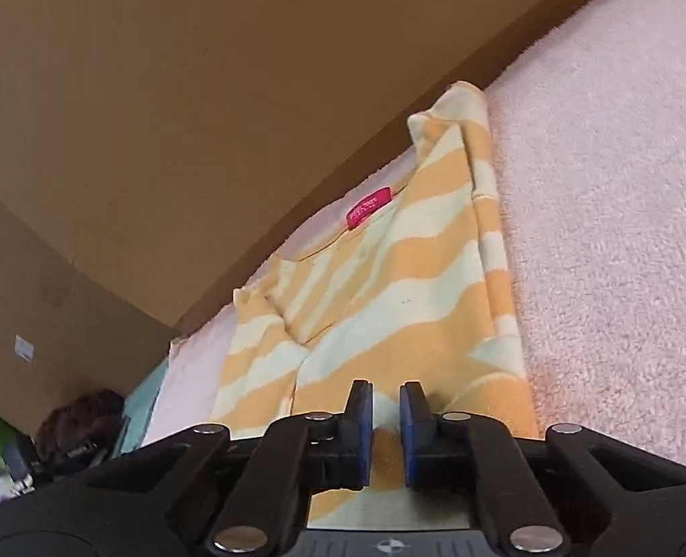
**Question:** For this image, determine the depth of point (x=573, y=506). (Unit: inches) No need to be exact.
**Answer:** 3

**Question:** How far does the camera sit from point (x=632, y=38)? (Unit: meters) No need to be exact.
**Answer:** 0.21

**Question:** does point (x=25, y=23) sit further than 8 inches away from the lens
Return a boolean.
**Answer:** True

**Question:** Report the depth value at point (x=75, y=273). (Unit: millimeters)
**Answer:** 585

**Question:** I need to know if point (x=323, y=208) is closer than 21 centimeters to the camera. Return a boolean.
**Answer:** False

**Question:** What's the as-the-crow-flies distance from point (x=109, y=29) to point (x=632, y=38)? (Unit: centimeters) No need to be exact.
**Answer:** 36

